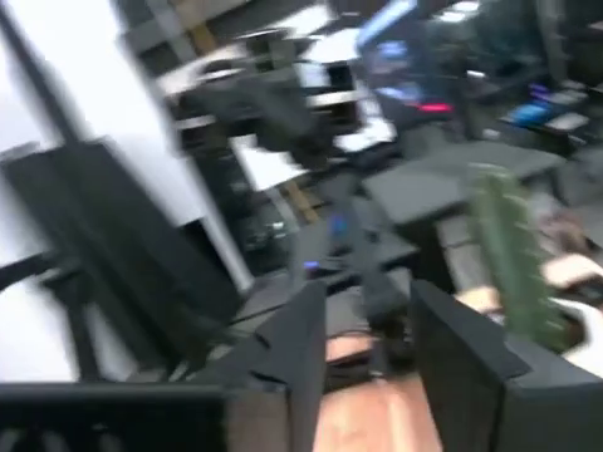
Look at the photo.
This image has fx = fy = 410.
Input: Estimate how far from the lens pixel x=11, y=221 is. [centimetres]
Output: It's 292.2 centimetres away.
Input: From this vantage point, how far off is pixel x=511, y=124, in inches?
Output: Close to 96.0 inches.
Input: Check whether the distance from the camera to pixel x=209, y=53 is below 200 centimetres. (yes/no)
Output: no
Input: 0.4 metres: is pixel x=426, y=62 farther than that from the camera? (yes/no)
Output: yes
